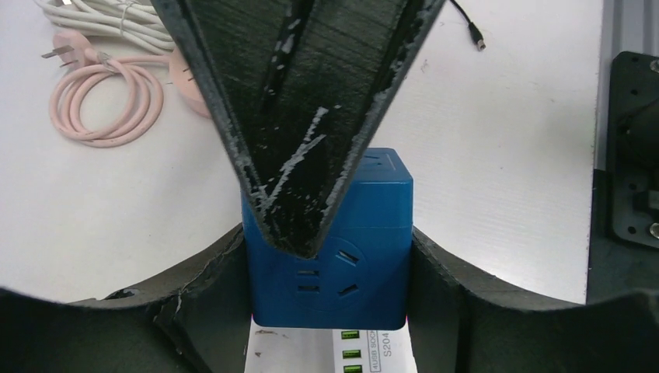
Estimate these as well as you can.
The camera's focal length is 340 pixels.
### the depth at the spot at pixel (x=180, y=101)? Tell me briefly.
Somewhere near 0.34 m.

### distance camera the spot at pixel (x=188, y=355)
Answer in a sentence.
The depth is 0.07 m.

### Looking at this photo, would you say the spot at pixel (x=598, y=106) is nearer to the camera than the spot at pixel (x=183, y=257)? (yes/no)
No

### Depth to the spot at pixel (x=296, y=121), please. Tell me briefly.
Close to 0.07 m.

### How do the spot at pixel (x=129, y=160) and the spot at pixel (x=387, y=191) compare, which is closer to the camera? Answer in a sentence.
The nearer one is the spot at pixel (x=387, y=191).

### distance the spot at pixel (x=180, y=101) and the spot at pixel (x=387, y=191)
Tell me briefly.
Approximately 0.31 m.

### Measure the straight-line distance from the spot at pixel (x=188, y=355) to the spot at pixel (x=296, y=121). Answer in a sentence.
That's roughly 0.06 m.

